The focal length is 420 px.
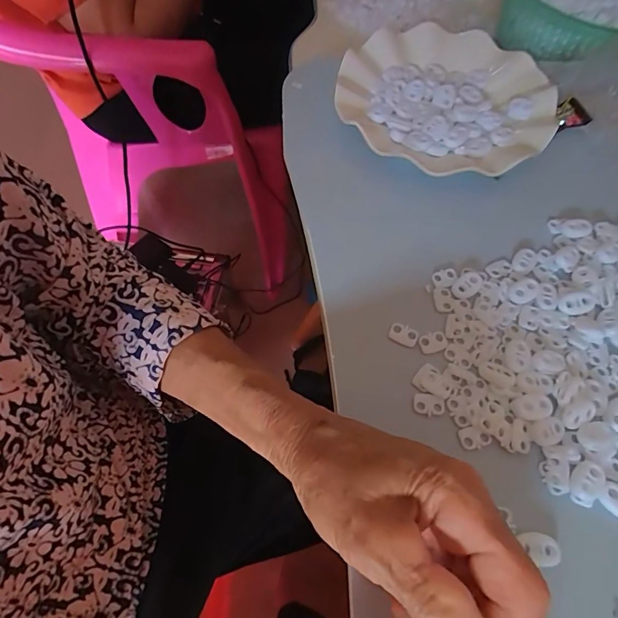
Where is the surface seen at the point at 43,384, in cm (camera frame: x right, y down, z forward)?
(-14.5, 4.1, 22.8)

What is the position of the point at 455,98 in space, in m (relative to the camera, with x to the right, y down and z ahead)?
(0.123, -0.176, 0.351)

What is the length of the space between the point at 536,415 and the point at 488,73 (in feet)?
1.035

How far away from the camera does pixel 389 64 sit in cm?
38.8

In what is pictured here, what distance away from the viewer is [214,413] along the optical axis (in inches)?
9.71

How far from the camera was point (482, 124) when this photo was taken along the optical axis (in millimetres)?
342

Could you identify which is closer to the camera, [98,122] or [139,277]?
[139,277]

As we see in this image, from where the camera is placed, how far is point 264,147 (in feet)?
2.684

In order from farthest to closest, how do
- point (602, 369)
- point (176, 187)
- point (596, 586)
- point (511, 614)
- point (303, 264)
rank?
point (176, 187), point (303, 264), point (602, 369), point (596, 586), point (511, 614)

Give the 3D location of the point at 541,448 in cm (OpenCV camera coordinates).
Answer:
(13.2, 7.9, 23.8)

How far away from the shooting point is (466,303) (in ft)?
0.932

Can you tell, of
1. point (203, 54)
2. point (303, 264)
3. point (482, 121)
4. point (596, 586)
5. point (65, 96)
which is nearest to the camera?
point (596, 586)

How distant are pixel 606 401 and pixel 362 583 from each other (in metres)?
0.179

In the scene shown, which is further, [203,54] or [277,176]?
[277,176]

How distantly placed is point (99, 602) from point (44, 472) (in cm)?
10.9

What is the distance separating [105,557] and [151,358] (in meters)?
0.147

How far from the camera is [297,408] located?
21.1 centimetres

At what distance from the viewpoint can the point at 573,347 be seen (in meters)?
0.267

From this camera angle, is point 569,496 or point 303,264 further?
point 303,264

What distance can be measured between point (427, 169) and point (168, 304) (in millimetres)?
216

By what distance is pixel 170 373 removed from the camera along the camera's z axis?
26.3 centimetres

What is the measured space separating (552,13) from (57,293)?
1.714ft

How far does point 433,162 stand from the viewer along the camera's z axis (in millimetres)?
332
